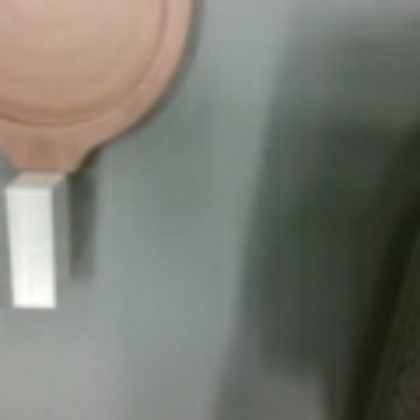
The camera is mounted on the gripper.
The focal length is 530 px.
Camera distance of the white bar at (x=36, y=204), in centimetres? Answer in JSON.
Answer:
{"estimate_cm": 23.9}
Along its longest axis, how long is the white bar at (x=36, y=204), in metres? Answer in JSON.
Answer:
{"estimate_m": 0.063}
